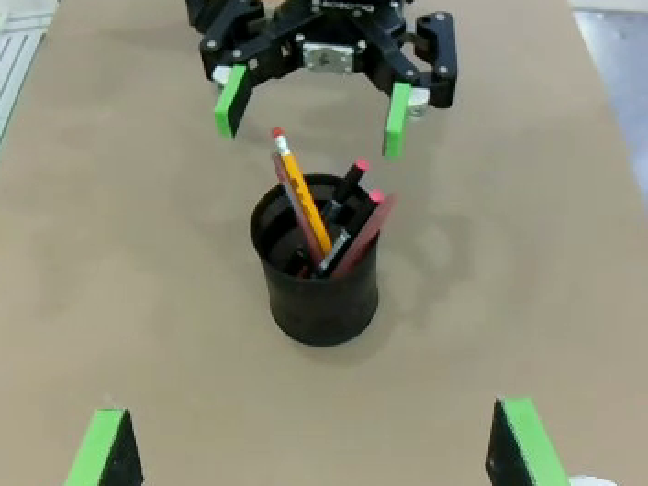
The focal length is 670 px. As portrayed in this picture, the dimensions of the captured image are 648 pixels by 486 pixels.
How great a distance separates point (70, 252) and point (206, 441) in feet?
0.686

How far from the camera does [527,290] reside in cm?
49.8

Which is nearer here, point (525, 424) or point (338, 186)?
point (525, 424)

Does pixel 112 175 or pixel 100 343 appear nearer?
pixel 100 343

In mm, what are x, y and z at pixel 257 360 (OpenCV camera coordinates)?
(-48, 86, 481)

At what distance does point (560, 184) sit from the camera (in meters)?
0.553

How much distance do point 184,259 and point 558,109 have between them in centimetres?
37.1

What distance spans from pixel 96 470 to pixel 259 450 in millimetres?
347

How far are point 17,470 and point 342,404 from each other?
0.246 metres

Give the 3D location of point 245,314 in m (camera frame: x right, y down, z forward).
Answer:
(-0.060, 0.054, 0.502)

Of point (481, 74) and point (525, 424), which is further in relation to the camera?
point (481, 74)

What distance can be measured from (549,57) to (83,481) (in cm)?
64.2

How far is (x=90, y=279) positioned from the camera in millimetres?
525

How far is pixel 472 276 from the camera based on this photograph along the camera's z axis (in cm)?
50.9

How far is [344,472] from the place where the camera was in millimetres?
431

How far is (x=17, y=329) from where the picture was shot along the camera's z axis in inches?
19.80

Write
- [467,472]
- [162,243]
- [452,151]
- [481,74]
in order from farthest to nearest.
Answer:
1. [481,74]
2. [452,151]
3. [162,243]
4. [467,472]

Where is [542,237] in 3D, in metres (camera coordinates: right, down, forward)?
(0.178, -0.004, 0.525)

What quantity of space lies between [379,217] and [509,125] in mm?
243

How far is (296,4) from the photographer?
1.326ft

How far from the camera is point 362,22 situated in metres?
0.389

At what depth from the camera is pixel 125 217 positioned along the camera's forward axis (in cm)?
55.8

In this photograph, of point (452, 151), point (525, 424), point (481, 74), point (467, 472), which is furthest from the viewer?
point (481, 74)
